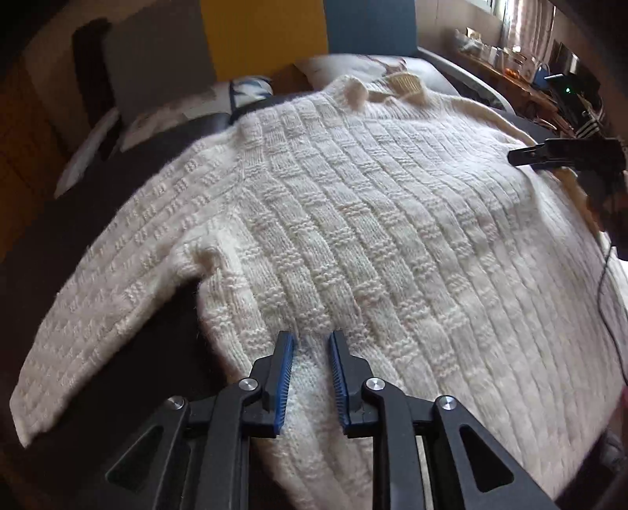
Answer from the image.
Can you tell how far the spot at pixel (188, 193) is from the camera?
The depth is 0.164 meters.
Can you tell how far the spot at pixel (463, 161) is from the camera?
The depth is 0.169 meters.
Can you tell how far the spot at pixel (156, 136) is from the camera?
The depth is 0.217 meters.
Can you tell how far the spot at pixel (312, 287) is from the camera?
The depth is 0.124 meters.
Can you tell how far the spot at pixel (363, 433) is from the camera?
The depth is 0.065 meters.
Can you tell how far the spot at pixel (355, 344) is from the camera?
The depth is 0.116 meters.
